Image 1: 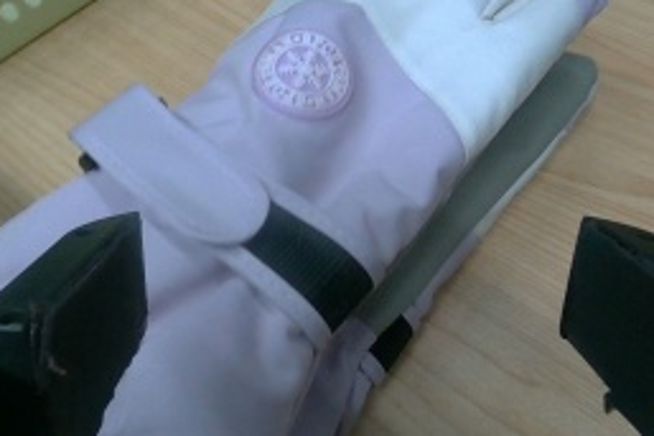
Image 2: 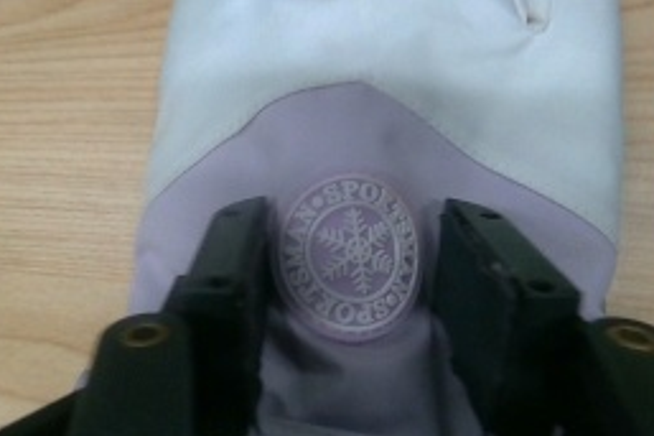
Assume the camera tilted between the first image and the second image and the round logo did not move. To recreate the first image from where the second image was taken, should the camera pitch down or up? down
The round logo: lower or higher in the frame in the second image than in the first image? lower
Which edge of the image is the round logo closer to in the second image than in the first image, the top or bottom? bottom
